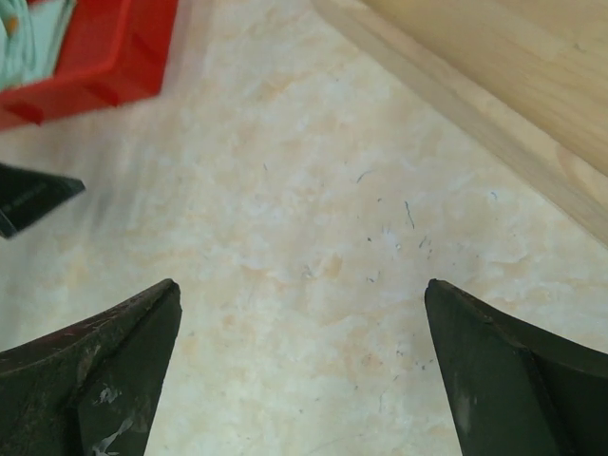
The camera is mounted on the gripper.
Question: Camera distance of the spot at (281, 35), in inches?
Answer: about 18in

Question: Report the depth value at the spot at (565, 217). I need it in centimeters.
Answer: about 29cm

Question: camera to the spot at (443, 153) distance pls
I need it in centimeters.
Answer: about 34cm

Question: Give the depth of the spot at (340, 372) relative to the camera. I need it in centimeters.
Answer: about 32cm

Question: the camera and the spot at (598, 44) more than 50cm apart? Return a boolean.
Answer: false

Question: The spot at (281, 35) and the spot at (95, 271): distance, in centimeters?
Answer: about 33cm

